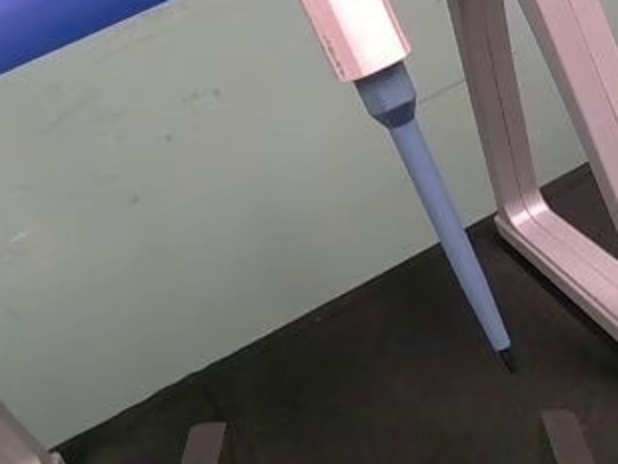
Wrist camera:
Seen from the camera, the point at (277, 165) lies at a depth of 0.685 meters.
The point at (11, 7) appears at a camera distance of 0.241 meters.
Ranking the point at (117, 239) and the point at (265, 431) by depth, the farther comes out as the point at (117, 239).
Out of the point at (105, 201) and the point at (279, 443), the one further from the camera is the point at (105, 201).
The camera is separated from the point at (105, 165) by 0.651 meters.
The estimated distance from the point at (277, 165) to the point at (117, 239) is 0.147 meters.
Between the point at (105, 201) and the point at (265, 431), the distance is 0.352 meters.
